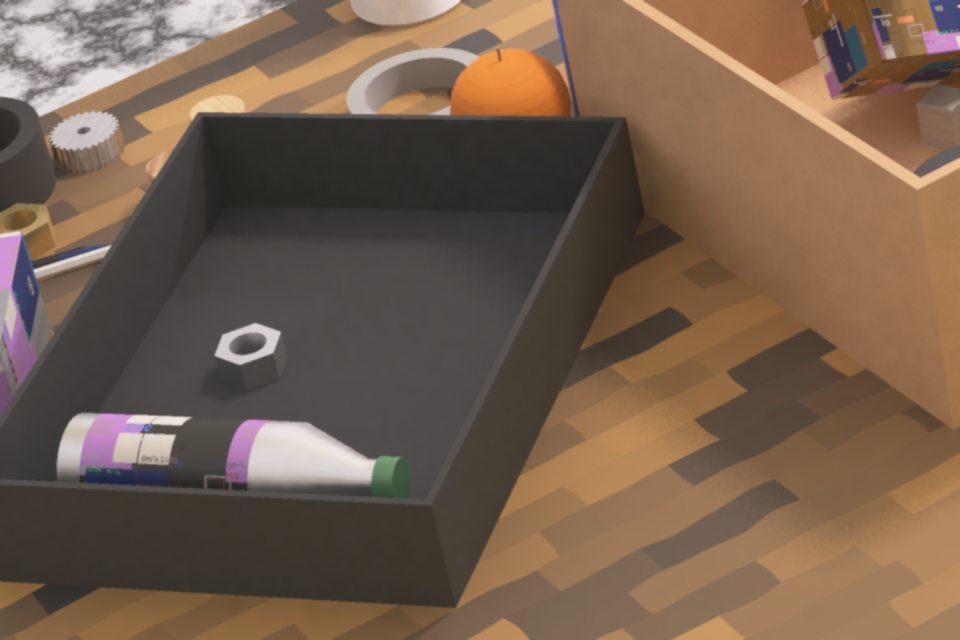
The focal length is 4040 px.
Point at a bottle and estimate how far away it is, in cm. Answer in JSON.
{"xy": [222, 456], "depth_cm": 237.5}
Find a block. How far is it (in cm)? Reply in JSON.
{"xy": [940, 117], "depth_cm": 259.8}
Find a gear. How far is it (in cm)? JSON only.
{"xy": [87, 142], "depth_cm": 279.0}
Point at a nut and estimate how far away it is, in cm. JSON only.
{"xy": [30, 226], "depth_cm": 271.1}
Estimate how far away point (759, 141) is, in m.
2.428
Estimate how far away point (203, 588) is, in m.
2.374
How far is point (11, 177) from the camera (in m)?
2.741
